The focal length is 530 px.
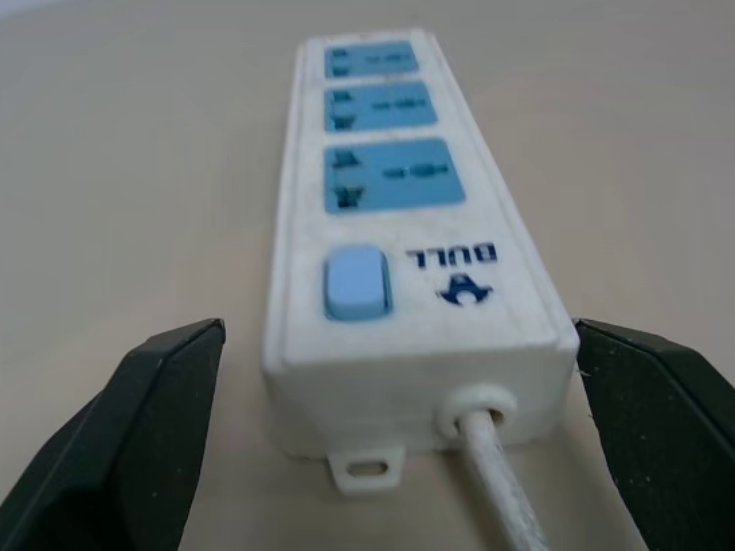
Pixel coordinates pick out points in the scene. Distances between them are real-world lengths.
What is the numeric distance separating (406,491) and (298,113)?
4.26 inches

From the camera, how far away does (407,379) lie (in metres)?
0.091

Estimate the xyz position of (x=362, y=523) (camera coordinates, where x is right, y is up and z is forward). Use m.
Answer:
(-0.001, -0.047, 0.099)

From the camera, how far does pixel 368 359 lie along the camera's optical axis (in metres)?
0.088

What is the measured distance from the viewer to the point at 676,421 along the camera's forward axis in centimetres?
7.3

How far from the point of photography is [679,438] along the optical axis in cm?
7.2

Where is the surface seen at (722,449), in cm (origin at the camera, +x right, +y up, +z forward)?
(4.3, -2.1, 6.4)

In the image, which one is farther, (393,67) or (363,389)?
(393,67)

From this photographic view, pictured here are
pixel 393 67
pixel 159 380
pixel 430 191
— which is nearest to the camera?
pixel 159 380

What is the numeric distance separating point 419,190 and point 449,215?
0.039ft

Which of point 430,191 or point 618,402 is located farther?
point 430,191

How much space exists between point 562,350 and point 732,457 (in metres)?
0.030

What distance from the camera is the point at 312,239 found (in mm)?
111

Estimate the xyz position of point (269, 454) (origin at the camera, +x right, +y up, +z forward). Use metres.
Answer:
(-0.021, -0.038, 0.109)

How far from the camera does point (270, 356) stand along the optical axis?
0.089m

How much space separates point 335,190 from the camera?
0.125 m

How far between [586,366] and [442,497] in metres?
0.037

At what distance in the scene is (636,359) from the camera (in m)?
0.083

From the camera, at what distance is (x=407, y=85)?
0.543 ft

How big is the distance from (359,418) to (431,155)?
0.069 m

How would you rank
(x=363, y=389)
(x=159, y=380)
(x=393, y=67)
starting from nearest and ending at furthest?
(x=159, y=380), (x=363, y=389), (x=393, y=67)

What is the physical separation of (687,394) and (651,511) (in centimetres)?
2.0

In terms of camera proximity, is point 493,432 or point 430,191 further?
point 430,191
